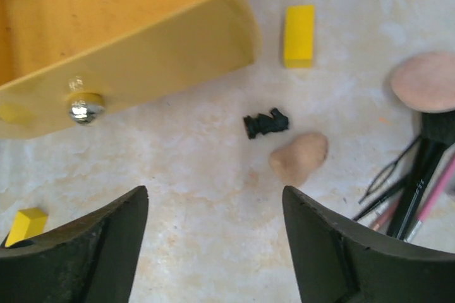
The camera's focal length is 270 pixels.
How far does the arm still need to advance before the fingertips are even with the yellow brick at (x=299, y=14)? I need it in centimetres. That'd be 17.4 cm.
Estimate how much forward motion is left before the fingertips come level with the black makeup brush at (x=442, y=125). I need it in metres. Roughly 0.073 m ahead of the tips.
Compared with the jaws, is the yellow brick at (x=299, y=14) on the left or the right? Going by the photo, right.
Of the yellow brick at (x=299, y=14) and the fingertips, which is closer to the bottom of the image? The fingertips are closer to the bottom edge than the yellow brick at (x=299, y=14).
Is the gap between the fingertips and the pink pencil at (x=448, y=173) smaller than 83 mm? no
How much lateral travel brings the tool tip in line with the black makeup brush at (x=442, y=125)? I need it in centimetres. From here, 17.8 cm to the right.
